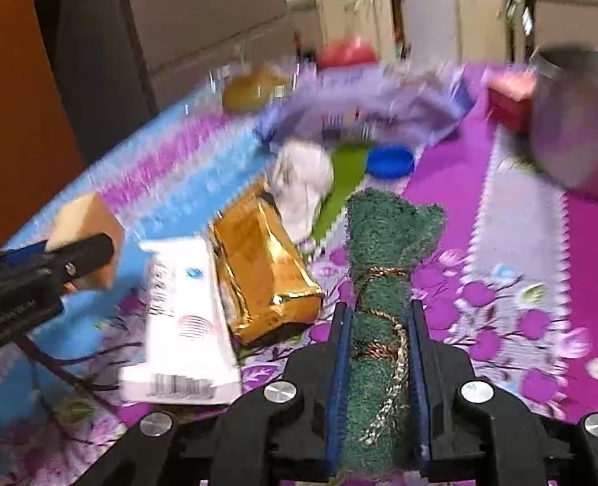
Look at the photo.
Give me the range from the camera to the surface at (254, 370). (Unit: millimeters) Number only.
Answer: 201
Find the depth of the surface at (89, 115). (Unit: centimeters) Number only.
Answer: 90.1
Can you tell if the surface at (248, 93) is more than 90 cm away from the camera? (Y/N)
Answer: N
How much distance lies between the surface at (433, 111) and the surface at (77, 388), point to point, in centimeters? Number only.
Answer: 34.3
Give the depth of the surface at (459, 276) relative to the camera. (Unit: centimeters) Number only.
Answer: 21.7
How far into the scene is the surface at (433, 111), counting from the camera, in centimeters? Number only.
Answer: 32.4
